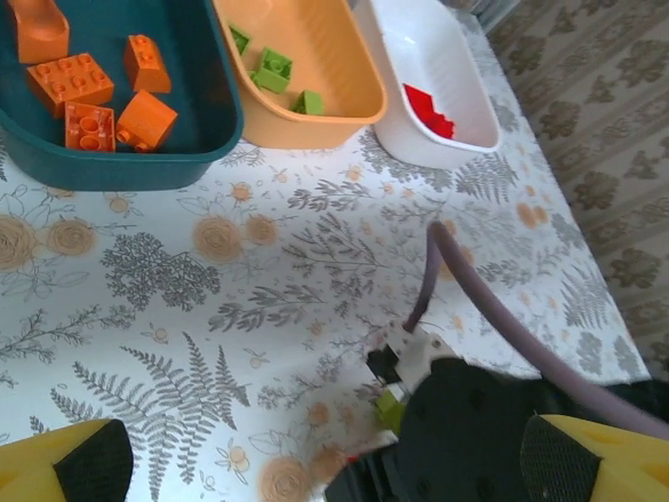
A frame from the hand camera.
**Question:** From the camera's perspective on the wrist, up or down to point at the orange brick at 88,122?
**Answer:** up

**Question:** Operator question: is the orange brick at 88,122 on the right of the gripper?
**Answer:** Nope.

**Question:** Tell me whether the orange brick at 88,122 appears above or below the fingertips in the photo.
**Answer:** Above.

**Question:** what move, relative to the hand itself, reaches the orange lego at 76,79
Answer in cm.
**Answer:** 18.0 to the left, 6.0 up, 28.3 forward

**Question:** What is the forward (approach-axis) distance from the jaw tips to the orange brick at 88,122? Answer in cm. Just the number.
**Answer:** 26.4

